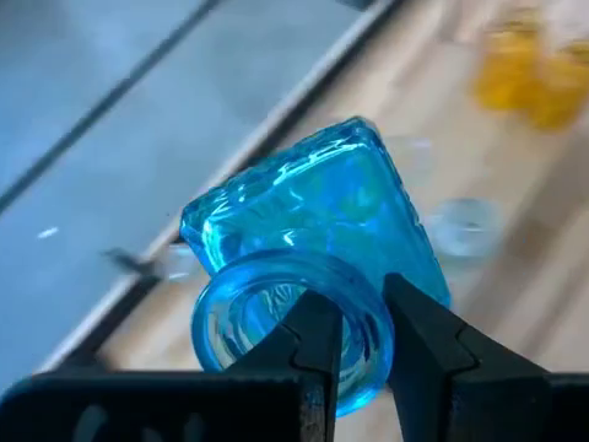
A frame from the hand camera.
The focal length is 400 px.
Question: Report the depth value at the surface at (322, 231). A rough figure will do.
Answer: Maybe 4in.

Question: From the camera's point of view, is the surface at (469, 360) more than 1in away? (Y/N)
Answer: Y

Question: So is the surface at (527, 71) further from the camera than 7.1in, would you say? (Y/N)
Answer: Y

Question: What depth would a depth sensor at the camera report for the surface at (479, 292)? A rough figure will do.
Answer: The surface at (479, 292) sits about 17in away.

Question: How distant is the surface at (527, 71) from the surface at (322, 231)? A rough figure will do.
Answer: Around 17in, point to point.

